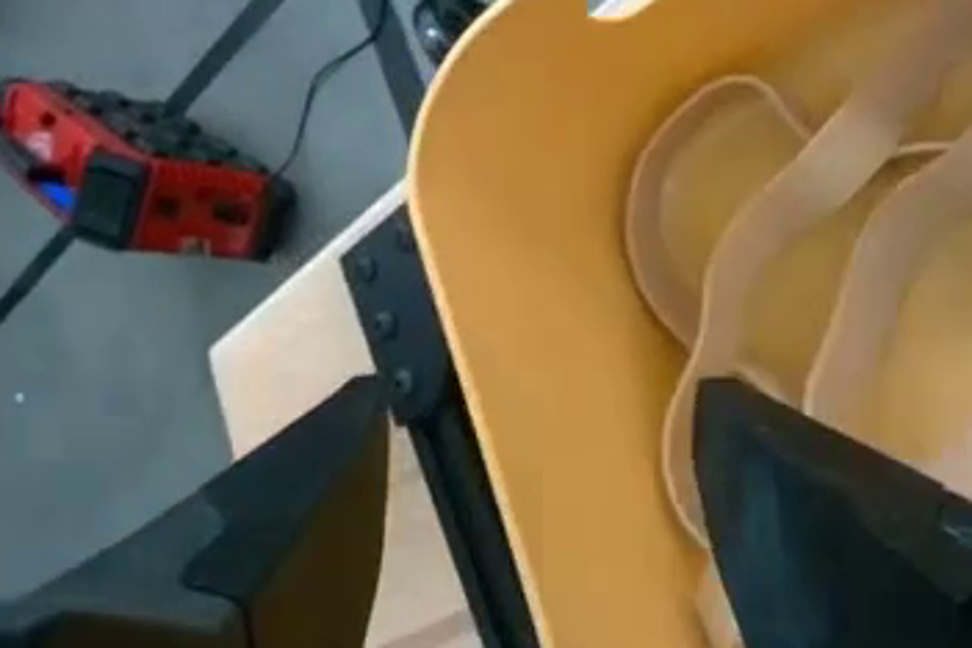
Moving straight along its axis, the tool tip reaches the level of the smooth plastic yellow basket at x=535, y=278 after 9.0 centimetres.
